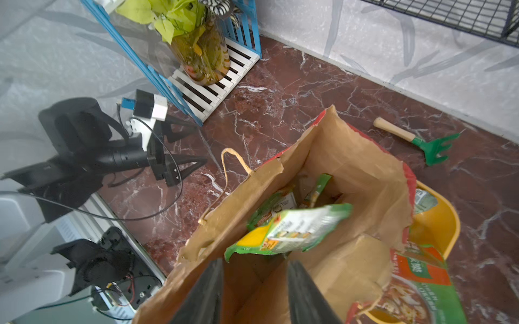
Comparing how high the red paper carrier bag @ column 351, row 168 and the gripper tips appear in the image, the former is higher.
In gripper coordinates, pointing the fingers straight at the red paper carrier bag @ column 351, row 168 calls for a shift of 138 mm right and 36 mm down.
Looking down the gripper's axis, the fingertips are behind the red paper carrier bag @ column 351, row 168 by 169 mm.
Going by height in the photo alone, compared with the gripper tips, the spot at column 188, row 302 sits lower.
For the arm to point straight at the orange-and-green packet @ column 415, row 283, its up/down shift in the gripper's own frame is 219 mm down.
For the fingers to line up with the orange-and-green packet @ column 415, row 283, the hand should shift 273 mm right.
